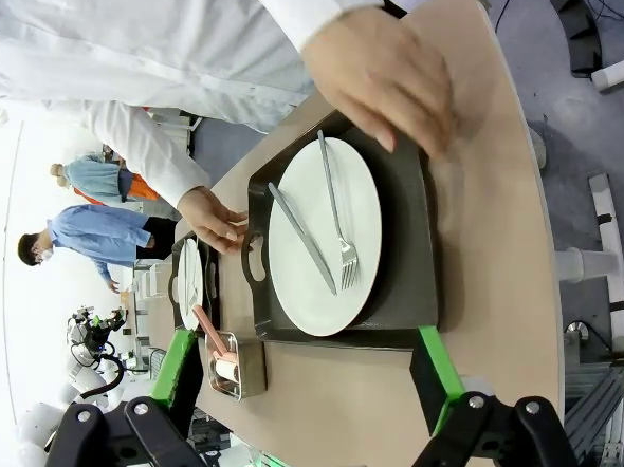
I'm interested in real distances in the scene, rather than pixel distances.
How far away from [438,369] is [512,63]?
1.32 metres

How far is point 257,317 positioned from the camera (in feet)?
2.14

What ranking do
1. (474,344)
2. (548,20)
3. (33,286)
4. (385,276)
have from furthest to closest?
(33,286), (548,20), (385,276), (474,344)

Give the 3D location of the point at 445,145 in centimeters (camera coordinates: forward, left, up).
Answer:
(31.5, -11.6, 7.7)

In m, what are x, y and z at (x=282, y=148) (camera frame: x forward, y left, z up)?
(0.587, 0.045, 0.133)

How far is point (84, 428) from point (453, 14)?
432 mm

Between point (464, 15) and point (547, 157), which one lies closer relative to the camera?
point (464, 15)

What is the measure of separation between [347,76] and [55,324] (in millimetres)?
4989

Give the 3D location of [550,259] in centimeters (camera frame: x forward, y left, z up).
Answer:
(26.1, -18.8, -2.0)

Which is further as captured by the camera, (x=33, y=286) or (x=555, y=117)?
(x=33, y=286)

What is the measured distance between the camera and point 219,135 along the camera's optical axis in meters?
3.44

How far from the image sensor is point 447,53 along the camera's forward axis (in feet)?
1.14

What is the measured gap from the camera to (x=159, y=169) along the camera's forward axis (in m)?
0.63

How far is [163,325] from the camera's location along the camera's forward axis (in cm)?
221.1

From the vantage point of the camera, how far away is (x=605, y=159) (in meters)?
0.84

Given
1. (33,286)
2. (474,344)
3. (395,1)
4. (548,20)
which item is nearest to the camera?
(474,344)

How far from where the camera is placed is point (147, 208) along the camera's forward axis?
4.28 meters

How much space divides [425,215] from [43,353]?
16.594 ft

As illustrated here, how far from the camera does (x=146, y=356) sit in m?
3.57

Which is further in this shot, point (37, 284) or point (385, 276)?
point (37, 284)

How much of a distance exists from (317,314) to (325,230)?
0.11 m

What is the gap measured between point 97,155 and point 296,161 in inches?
184.23

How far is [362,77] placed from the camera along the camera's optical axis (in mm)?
289
